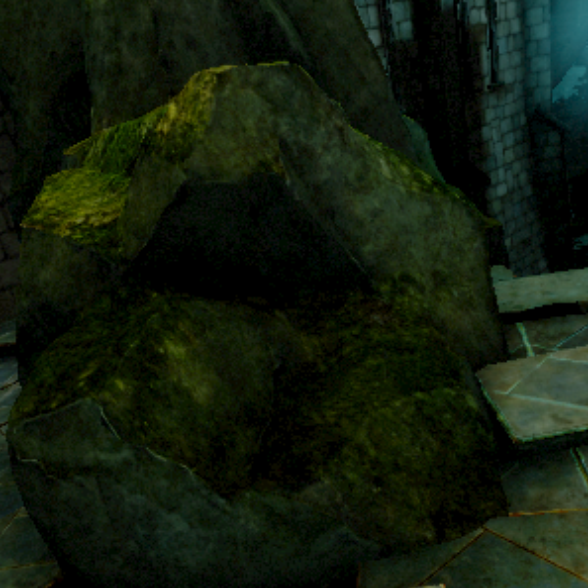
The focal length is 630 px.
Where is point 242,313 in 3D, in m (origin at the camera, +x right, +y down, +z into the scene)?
(-0.29, 0.15, 3.79)

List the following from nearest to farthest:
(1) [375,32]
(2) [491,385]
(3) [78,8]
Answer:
1. (2) [491,385]
2. (3) [78,8]
3. (1) [375,32]

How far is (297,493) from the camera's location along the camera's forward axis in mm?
2959

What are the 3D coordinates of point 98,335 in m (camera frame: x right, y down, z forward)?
(-1.09, 0.27, 3.64)

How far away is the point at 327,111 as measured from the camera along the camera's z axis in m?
4.35

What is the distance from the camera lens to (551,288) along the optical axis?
5585mm

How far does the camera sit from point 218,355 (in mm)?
3511

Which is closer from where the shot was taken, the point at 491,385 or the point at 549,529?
the point at 549,529

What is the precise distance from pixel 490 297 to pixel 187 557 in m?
2.85

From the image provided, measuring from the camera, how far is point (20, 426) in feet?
10.5

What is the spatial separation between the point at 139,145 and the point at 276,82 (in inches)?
60.3

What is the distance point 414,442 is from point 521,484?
0.63 metres

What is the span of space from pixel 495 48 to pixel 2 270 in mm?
11896

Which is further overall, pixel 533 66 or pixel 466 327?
pixel 533 66

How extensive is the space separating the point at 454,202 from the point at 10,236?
6.07 m

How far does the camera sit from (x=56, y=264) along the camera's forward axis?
174 inches

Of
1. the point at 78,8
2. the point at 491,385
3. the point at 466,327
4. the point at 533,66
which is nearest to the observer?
the point at 491,385

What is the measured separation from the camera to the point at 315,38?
7.44 metres

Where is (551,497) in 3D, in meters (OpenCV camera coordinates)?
(1.35, 1.07, 3.10)

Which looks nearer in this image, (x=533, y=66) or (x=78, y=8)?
(x=78, y=8)

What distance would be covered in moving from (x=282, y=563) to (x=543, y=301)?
11.3 ft

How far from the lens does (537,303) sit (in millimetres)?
5316

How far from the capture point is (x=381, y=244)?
440 centimetres
